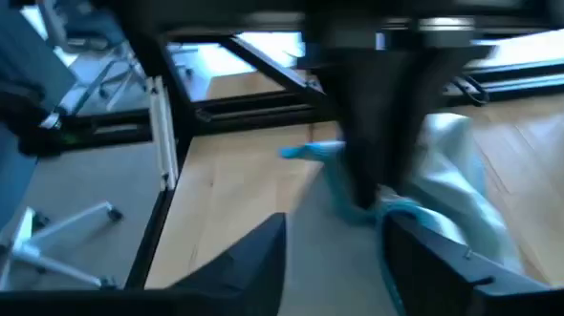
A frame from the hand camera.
Seen from the camera, the cloth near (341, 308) lies at a depth of 290 millimetres.
The lateral correction needed for the cloth is to the right.
Per the wrist feed, pointing the jaws at the cloth needs a move down.
